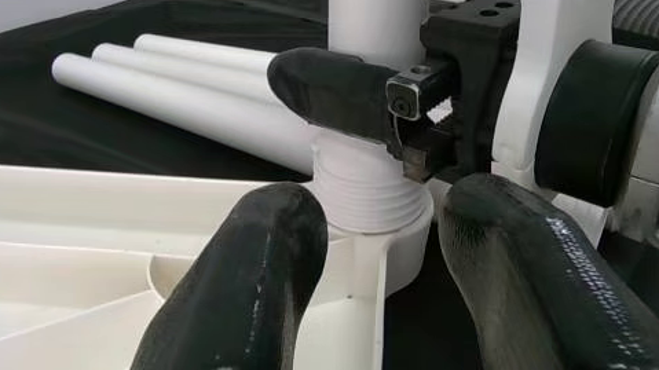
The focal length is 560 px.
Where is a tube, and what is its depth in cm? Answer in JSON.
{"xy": [266, 131], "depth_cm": 29.7}
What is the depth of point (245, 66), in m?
0.35
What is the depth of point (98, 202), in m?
0.24
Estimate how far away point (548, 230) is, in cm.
7.2
